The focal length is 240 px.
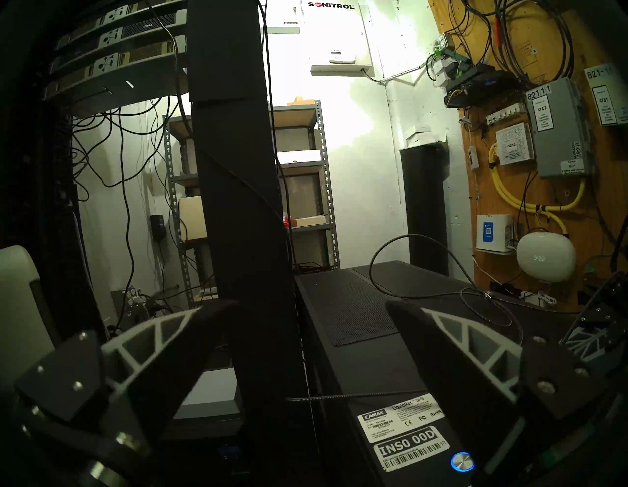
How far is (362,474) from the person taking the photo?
154 millimetres

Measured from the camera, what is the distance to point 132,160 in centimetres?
129.7

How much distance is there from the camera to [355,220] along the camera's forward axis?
1789 millimetres

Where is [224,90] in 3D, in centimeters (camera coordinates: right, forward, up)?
(-15.7, 39.3, 26.8)

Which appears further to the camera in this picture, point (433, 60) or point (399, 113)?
point (399, 113)

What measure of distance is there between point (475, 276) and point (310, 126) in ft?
4.927

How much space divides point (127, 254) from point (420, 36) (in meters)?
2.416

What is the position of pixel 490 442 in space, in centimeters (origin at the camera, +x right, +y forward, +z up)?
(4.9, 5.0, -5.5)

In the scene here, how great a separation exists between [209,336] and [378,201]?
184.0 cm

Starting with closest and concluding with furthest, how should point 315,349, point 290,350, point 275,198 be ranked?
point 315,349 → point 275,198 → point 290,350

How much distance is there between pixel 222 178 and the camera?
0.410m

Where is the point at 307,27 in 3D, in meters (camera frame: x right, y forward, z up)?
(-0.038, 1.571, 1.613)

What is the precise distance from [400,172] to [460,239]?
0.660 meters

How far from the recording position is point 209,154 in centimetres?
40.0

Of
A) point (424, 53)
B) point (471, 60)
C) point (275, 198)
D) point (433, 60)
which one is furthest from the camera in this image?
point (424, 53)

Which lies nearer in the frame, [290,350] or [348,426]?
[348,426]

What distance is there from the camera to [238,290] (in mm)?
432

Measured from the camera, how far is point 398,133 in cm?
176.9

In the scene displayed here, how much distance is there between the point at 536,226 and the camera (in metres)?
0.971

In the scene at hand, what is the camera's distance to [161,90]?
0.617 meters

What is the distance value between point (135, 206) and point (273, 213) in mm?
1344

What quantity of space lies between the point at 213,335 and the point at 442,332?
0.283 ft

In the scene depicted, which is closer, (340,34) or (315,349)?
(315,349)
